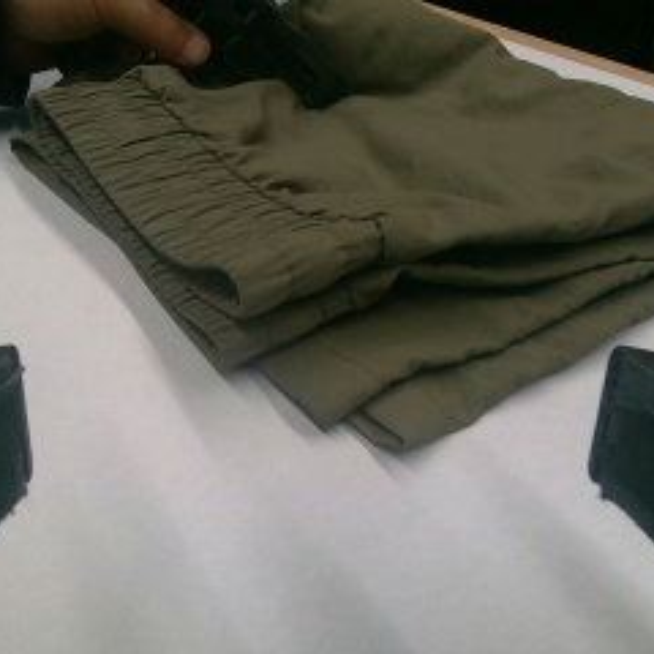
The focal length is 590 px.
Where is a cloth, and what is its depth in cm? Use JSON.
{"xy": [401, 243], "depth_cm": 18.2}
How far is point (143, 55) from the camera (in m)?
0.31
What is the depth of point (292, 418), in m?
0.18
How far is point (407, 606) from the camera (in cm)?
14.0
